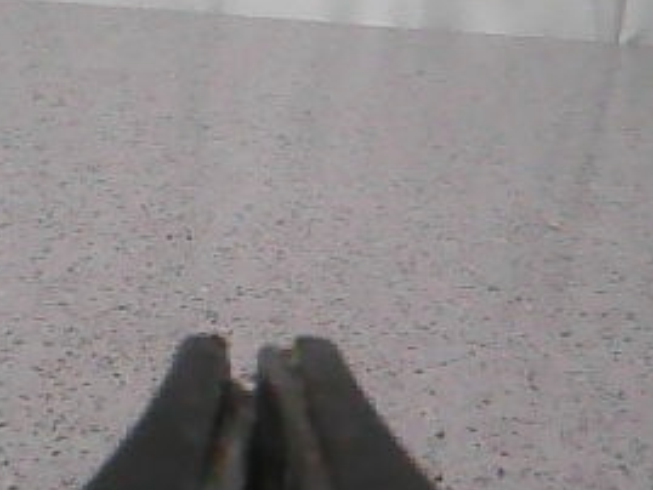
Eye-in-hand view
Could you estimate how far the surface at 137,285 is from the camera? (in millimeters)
383 millimeters
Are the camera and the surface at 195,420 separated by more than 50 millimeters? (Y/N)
Y
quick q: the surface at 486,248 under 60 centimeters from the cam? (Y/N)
Y
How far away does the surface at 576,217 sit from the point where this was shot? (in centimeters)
47.3 centimeters
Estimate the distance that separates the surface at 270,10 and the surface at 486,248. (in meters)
0.369 meters
